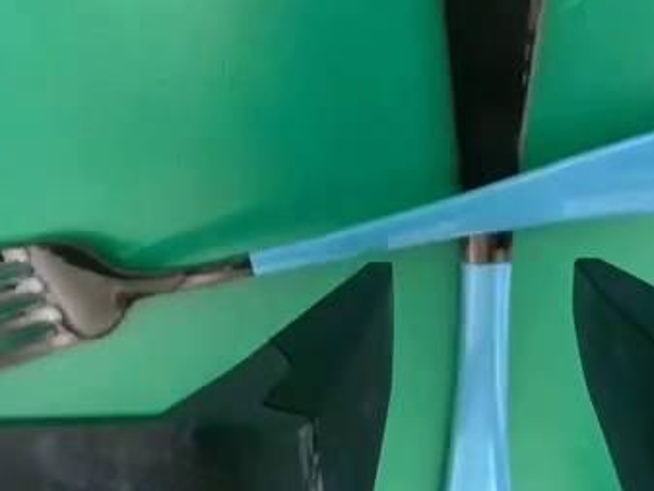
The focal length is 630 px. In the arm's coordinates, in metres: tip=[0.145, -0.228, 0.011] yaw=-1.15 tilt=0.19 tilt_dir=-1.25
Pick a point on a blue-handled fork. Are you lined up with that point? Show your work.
Blue-handled fork: at (379, 224)
Going straight down, the gripper lands at: (463, 256)
Offset right in the picture ≈ -0.016 m
Offset up in the picture ≈ 0.008 m
Picture right, in the arm's axes = (cos(yaw), sin(yaw)) = (cos(-1.15), sin(-1.15)) = (0.408, -0.913)
Picture up, in the arm's axes = (-sin(yaw), cos(yaw)) = (0.913, 0.408)
Move = offset right * picture right + offset up * picture up = -0.016 * (0.408, -0.913) + 0.008 * (0.913, 0.408) = (0.001, 0.018) m
Target = tip + move = (0.145, -0.228) + (0.001, 0.018) = (0.146, -0.210) m
Distance to move = sqrt(0.001^2 + 0.018^2) = 0.018 m
Lined up (within 0.02 m)? 0.018 < 0.02, so yes
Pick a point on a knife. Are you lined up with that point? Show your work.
Knife: at (482, 41)
Going straight down, the gripper lands at: (463, 256)
Offset right in the picture ≈ 0.003 m
Offset up in the picture ≈ 0.041 m
Picture right, in the arm's axes = (cos(yaw), sin(yaw)) = (cos(-1.15), sin(-1.15)) = (0.408, -0.913)
Picture up, in the arm's axes = (-sin(yaw), cos(yaw)) = (0.913, 0.408)
Move = offset right * picture right + offset up * picture up = 0.003 * (0.408, -0.913) + 0.041 * (0.913, 0.408) = (0.039, 0.014) m
Target = tip + move = (0.145, -0.228) + (0.039, 0.014) = (0.184, -0.214) m
Distance to move = sqrt(0.039^2 + 0.014^2) = 0.041 m
Lined up (within 0.02 m)? 0.041 >= 0.02, so no
